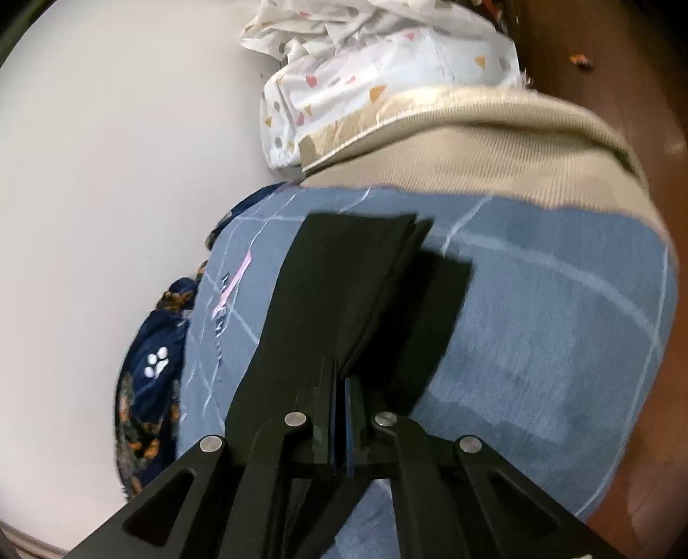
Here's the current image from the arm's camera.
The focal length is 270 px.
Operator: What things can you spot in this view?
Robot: I can see a dark gripper, a black cloth, a blue fabric with pale lines, a beige ribbed fabric, a white spotted cloth, a navy patterned fabric with a white paw print, a pale wall and a brown floor.
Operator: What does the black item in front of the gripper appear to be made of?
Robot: Soft woven or knitted fabric
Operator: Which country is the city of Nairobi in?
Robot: Nairobi is in Kenya.
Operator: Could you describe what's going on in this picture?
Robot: A dark gripper reaches over a rounded surface covered in blue fabric with pale lines, where a piece of black cloth is lying. Other fabrics are bunched around it, including a beige ribbed one and a white one with colourful spots. A plain pale wall is on the left and a reddish-brown floor shows on the right.
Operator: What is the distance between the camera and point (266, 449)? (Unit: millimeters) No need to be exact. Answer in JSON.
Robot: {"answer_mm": 62}
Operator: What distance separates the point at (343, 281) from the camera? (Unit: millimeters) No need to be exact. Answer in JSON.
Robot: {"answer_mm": 157}
